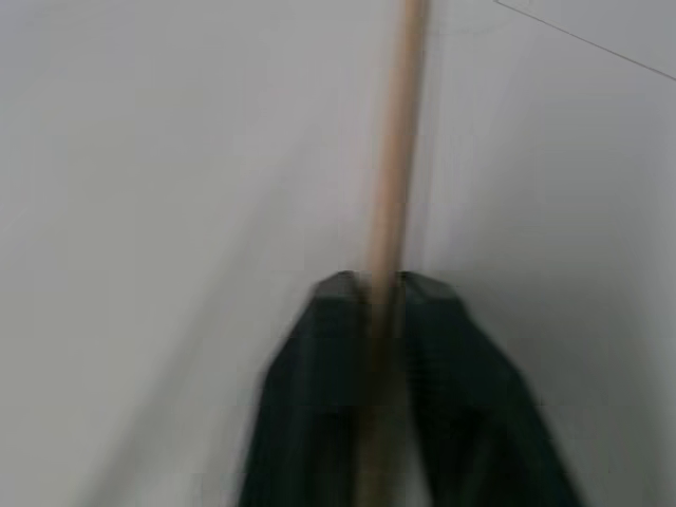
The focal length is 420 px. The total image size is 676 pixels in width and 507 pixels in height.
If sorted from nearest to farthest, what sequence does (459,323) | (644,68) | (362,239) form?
1. (459,323)
2. (362,239)
3. (644,68)

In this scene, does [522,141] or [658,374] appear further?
[522,141]

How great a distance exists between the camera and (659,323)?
94mm

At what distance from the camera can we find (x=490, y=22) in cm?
13.9

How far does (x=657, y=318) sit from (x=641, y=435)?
0.028 meters

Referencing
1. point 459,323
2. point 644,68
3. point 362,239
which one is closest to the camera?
point 459,323

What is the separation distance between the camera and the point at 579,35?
140 mm

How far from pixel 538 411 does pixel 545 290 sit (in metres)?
0.041

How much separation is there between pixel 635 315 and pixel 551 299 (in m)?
0.019

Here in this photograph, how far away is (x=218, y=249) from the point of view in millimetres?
104

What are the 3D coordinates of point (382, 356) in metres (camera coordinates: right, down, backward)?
(0.010, 0.022, -0.092)

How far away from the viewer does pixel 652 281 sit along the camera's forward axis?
99mm

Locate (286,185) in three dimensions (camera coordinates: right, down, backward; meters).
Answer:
(-0.013, -0.019, -0.110)

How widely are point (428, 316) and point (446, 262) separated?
29 mm

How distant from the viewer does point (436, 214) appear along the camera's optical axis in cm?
10.5

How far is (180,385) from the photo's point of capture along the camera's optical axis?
91mm

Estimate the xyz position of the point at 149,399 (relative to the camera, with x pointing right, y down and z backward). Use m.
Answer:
(-0.040, 0.031, -0.090)

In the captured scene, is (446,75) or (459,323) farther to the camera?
(446,75)

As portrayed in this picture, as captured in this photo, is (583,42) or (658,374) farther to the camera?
(583,42)

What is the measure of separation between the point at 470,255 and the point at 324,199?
3.9 centimetres

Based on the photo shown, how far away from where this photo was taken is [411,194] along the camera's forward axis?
0.109 meters

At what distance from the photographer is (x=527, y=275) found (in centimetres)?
9.9
